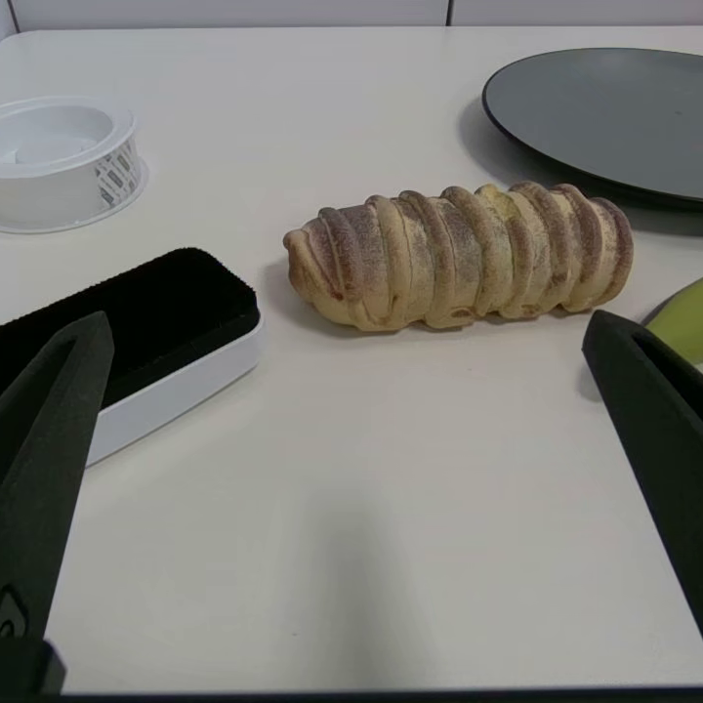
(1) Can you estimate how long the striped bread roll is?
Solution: 14.2 centimetres.
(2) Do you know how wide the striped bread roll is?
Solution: 5.8 centimetres.
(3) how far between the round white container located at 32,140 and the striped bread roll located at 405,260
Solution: 25.7 centimetres.
